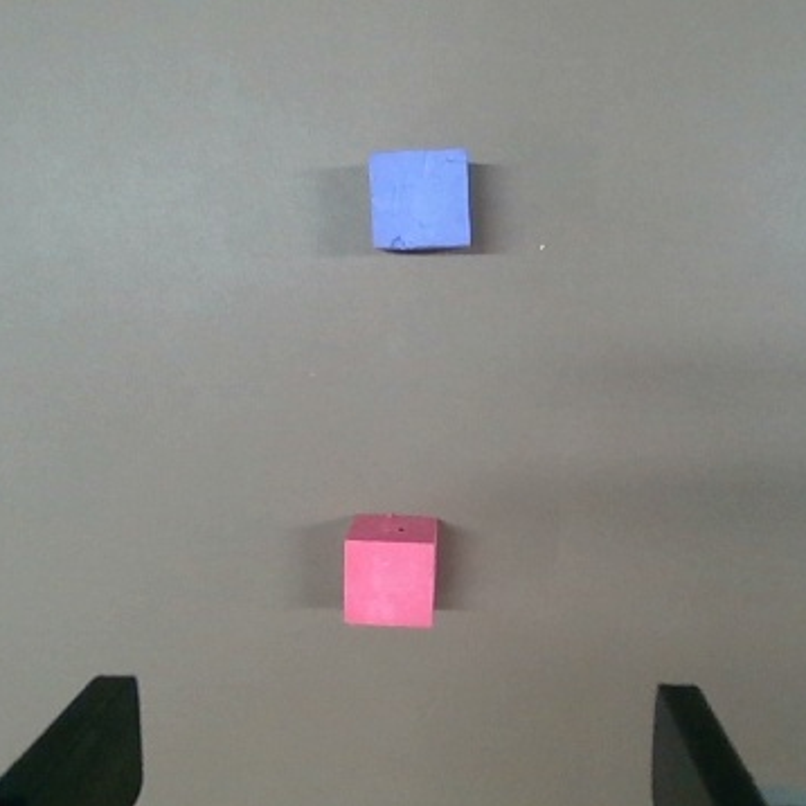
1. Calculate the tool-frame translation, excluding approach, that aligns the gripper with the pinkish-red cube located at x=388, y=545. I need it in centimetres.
Left 3.3 cm, then down 6.8 cm.
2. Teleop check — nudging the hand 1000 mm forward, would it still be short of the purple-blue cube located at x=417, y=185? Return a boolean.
False
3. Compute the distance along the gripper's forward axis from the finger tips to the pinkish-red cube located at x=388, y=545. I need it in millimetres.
411 mm.
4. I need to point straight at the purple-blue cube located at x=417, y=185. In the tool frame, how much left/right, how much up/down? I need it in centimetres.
Left 1.2 cm, then up 16.4 cm.
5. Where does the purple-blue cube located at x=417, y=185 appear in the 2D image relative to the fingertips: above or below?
Above.
